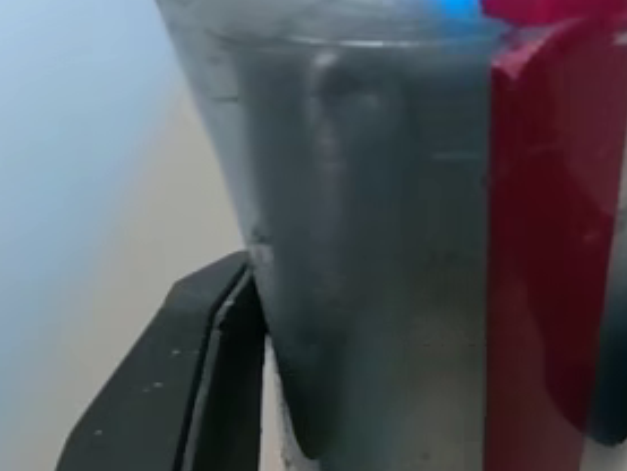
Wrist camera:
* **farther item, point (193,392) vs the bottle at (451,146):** point (193,392)
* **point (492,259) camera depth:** 7.8 centimetres
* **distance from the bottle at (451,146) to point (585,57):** 1.2 centimetres
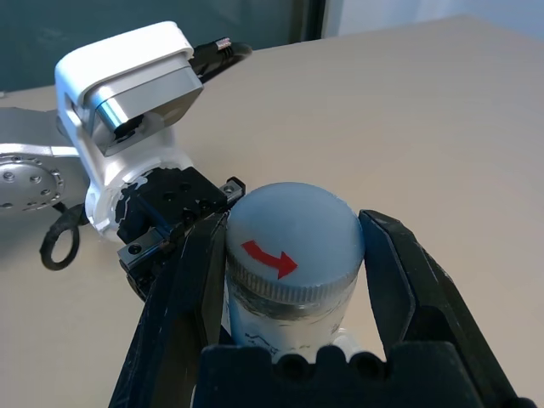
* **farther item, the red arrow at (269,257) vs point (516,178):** point (516,178)
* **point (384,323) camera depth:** 10.0 centimetres
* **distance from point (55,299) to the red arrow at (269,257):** 28.8 centimetres
